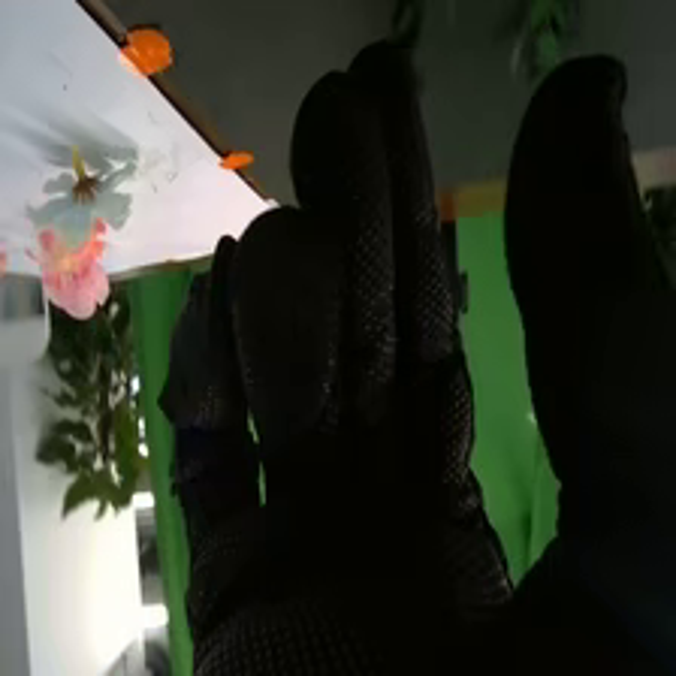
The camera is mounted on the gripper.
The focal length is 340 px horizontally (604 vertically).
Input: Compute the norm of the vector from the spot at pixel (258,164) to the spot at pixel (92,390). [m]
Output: 2.94 metres
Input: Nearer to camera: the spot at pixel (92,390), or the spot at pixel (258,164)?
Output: the spot at pixel (258,164)
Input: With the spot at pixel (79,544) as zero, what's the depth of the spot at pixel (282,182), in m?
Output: -2.48 metres
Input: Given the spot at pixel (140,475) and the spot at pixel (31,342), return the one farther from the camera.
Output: the spot at pixel (140,475)
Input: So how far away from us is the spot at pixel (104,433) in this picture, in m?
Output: 2.56 metres
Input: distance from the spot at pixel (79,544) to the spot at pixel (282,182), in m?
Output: 3.38 metres
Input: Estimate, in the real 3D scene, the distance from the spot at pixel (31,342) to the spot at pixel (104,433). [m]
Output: 0.56 metres
